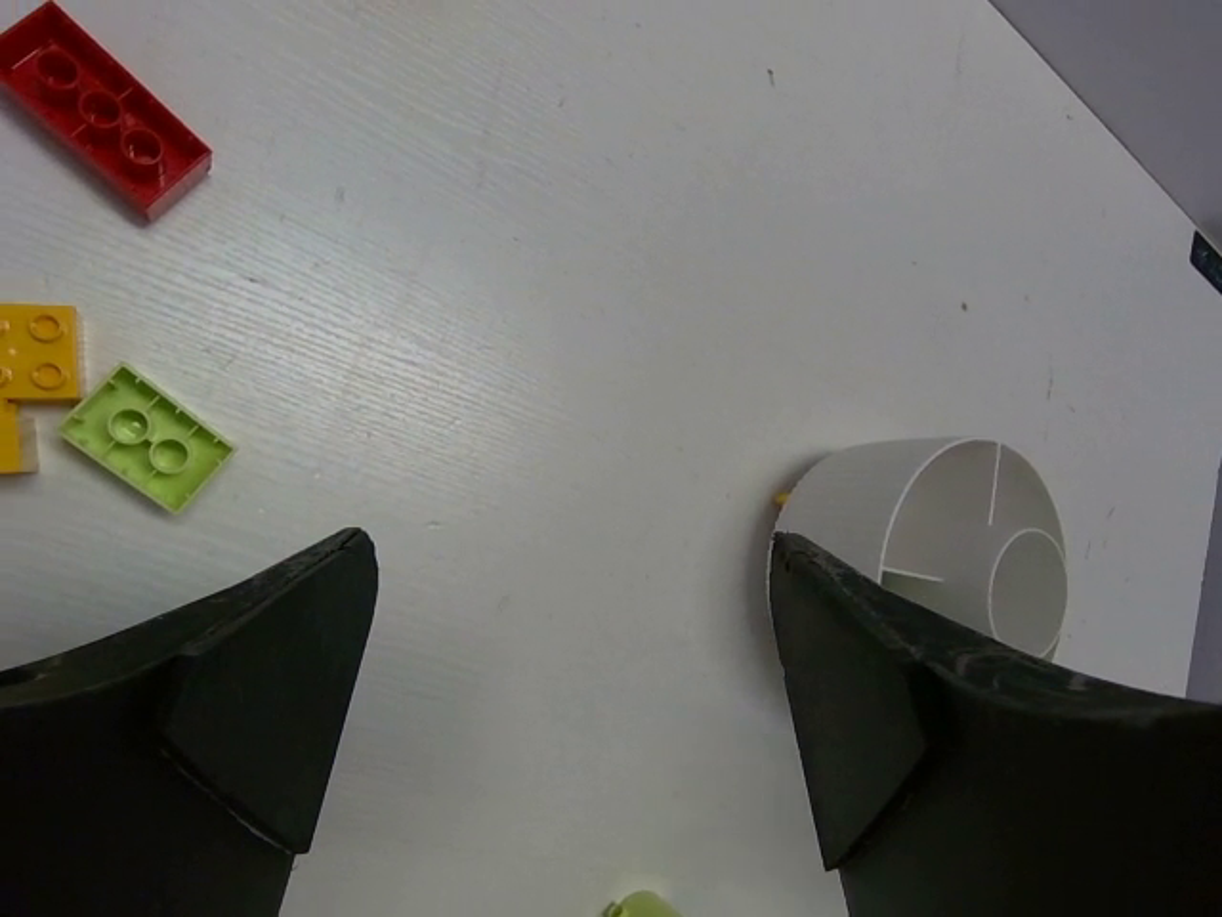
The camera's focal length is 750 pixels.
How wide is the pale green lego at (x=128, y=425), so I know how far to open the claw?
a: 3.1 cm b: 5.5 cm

a

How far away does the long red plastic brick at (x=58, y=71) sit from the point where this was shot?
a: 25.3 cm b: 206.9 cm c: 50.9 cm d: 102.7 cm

a

